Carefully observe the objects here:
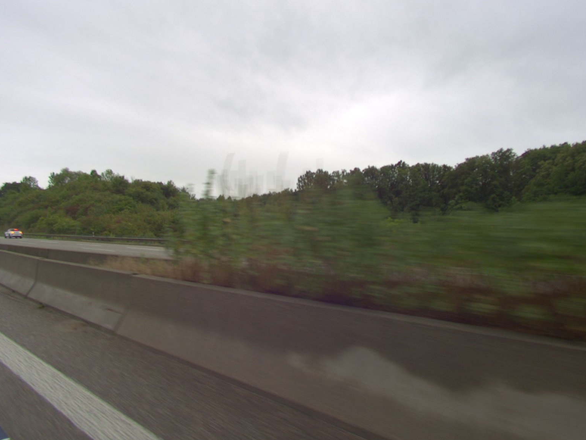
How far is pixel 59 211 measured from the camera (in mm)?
76200

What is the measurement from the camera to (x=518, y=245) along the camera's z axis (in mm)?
2281

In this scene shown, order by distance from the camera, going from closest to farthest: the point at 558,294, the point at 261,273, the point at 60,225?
1. the point at 558,294
2. the point at 261,273
3. the point at 60,225

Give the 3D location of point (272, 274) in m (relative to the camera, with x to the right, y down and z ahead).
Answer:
(-0.76, 1.87, 13.37)

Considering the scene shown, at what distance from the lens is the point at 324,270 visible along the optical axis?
15.2 m

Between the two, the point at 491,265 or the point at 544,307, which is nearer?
the point at 544,307

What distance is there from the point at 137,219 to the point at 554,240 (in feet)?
253

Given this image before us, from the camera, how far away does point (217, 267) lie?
50.9 feet

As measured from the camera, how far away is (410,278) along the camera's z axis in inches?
107

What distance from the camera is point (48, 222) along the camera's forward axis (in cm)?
6884

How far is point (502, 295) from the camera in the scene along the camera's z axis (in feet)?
8.09

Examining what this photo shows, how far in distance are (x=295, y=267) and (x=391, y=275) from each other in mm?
13965

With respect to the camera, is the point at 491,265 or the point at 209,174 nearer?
the point at 491,265

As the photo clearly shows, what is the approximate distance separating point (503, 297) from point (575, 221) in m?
0.62

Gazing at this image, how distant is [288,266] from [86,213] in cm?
7315

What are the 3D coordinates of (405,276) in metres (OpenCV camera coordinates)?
(0.80, 0.39, 2.74)

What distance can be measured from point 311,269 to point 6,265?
1063 centimetres

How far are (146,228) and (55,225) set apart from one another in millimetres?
16123

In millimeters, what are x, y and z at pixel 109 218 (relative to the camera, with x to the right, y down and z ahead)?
(-33993, -264, 68046)

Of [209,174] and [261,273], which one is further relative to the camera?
[261,273]

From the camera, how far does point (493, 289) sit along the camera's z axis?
246 centimetres

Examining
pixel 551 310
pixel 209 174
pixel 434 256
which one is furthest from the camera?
pixel 209 174

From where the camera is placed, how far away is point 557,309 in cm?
218
